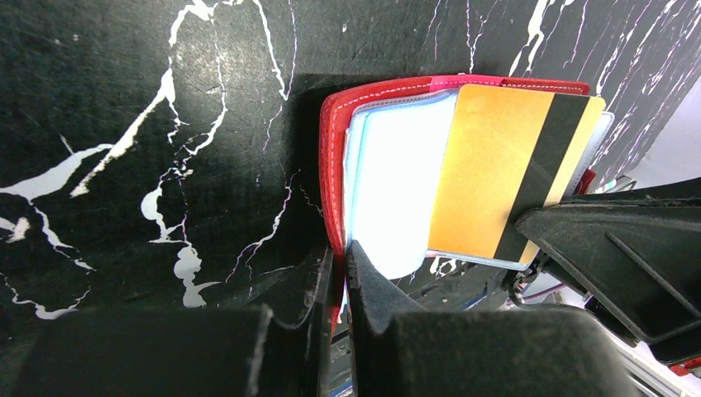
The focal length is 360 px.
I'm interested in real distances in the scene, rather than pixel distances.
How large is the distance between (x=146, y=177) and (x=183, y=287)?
0.145 feet

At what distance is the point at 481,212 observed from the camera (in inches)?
6.56

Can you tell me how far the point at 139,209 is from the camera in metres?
0.094

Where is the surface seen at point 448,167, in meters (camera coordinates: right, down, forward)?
(0.046, -0.015, 0.157)

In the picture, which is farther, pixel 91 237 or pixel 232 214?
pixel 232 214

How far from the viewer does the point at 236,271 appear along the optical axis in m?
0.129

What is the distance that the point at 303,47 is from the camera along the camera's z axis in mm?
99

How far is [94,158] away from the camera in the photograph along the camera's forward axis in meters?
0.081

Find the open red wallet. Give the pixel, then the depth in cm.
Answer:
(334, 157), 11.0 cm

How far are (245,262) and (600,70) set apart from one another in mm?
272

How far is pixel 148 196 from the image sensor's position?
0.308ft

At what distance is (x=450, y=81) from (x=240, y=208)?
0.309 ft

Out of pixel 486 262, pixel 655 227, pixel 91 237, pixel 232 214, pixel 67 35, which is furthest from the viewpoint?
pixel 486 262

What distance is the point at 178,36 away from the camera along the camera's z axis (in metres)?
0.079

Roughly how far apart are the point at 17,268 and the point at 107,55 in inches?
2.16

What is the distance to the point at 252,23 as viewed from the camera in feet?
0.286

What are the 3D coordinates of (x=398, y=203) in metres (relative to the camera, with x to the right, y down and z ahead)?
(0.022, 0.000, 0.146)

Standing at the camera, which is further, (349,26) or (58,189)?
(349,26)
